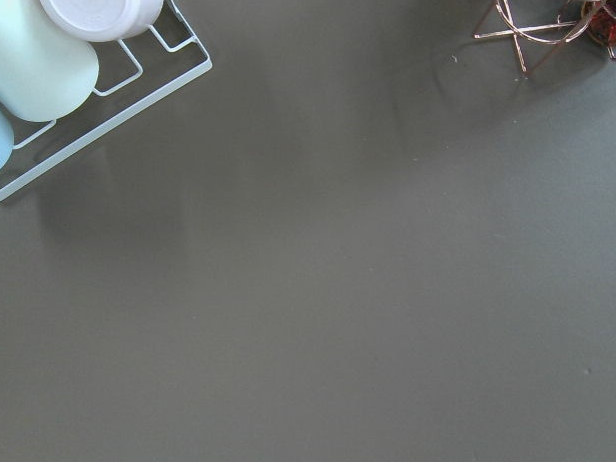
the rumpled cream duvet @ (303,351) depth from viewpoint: no rumpled cream duvet in view
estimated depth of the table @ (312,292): 39.9 centimetres
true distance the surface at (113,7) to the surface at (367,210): 24.3 centimetres
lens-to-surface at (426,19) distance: 44.1 centimetres
